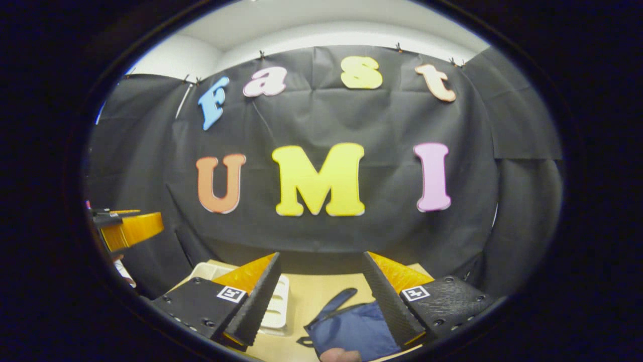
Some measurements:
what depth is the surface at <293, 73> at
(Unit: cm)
Roughly 55.8 cm.
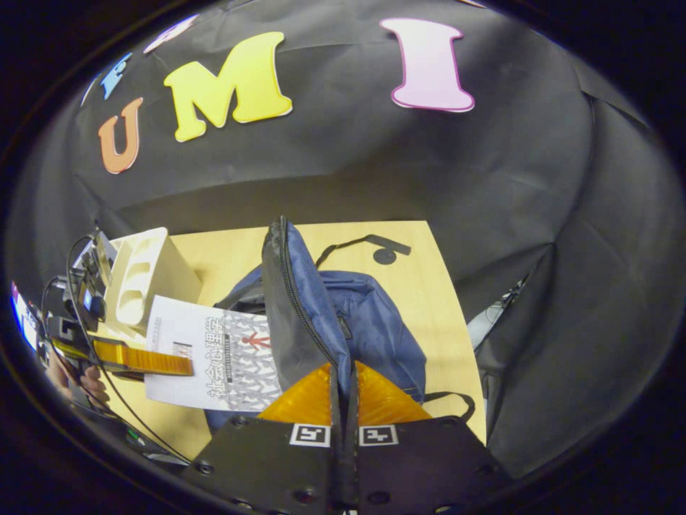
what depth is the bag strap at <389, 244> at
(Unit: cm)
Roughly 57.4 cm.
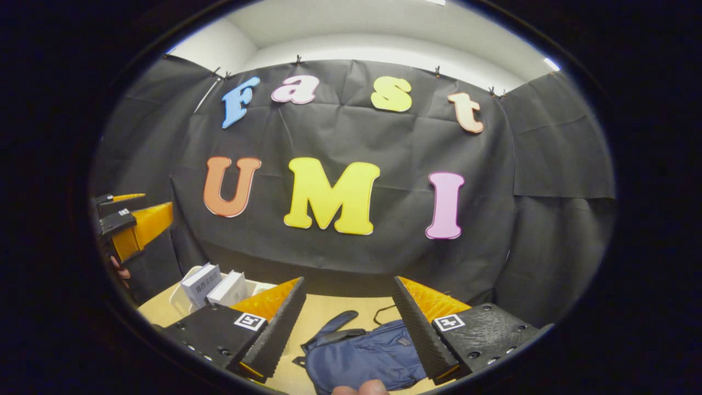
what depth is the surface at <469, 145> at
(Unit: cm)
Roughly 57.8 cm.
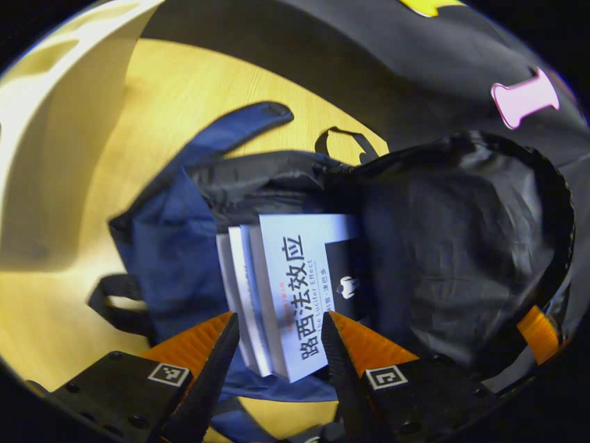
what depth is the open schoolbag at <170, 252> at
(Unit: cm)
Roughly 16.0 cm.
